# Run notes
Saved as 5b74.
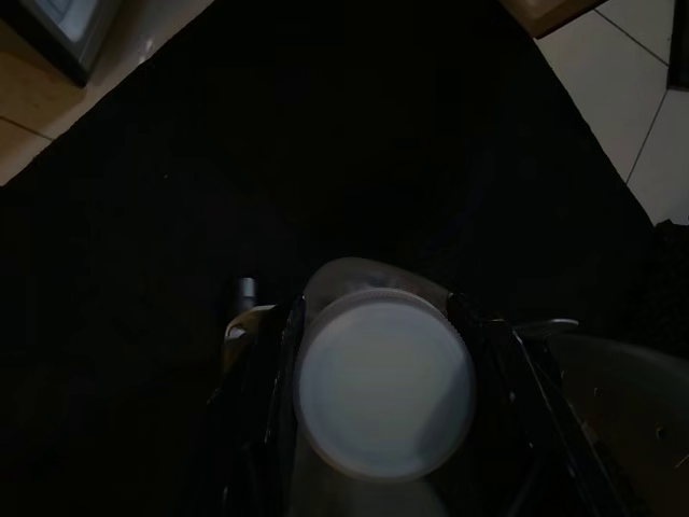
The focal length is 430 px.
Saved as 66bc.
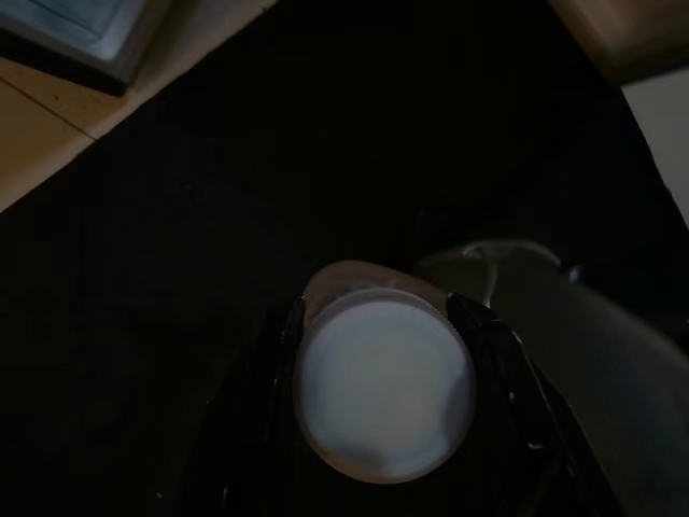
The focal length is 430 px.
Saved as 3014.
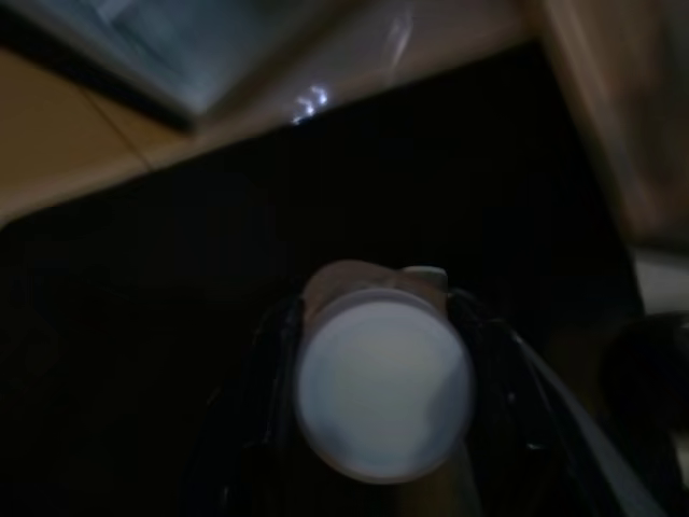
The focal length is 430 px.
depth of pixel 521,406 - 7.0cm
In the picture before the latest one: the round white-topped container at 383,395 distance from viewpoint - 8.5cm
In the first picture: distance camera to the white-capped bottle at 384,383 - 8.2cm
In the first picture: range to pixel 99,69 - 50.0cm
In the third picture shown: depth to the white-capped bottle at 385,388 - 8.4cm
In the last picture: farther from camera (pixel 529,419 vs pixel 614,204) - pixel 614,204
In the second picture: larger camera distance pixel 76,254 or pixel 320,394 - pixel 76,254
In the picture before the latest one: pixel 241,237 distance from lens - 54.2cm
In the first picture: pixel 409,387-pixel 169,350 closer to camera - pixel 409,387
